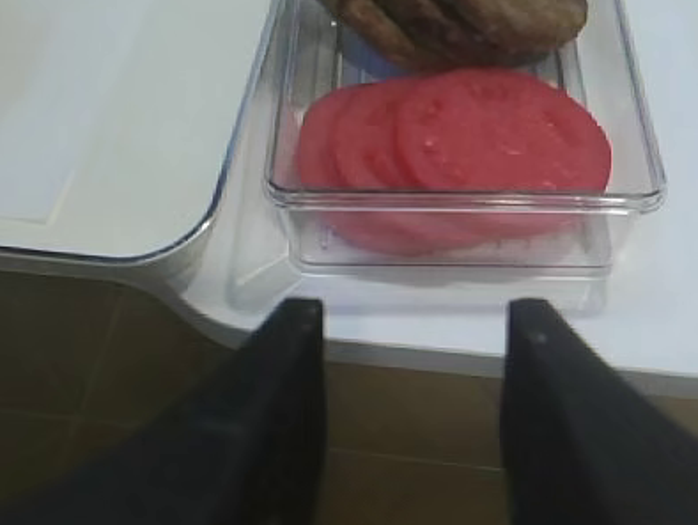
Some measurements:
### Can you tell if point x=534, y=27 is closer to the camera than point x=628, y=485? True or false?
false

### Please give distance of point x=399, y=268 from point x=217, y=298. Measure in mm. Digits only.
67

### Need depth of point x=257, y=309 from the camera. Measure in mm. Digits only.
316

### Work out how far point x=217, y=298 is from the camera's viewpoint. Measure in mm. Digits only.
318

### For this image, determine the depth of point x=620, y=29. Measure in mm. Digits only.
324

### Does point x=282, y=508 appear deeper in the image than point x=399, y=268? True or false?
false

